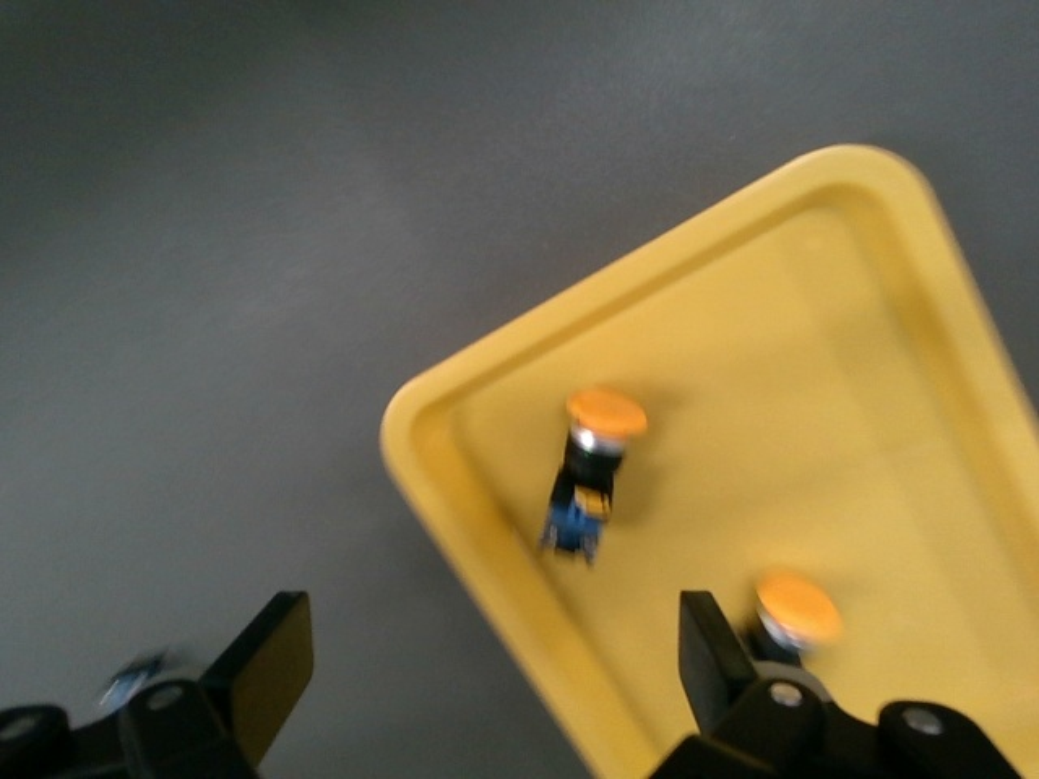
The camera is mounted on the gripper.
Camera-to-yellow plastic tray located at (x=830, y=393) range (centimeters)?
29.5 centimetres
